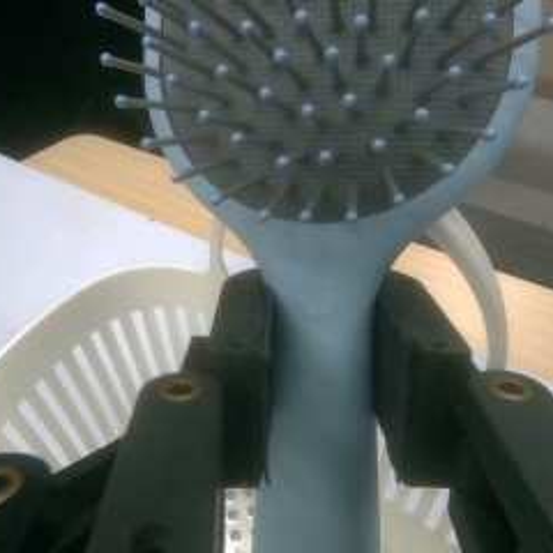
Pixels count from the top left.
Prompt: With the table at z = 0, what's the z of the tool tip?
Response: 5.7 in

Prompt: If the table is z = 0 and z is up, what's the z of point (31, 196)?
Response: 0.0 in

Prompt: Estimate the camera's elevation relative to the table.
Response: 8.9 in

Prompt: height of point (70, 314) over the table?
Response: 4.1 in

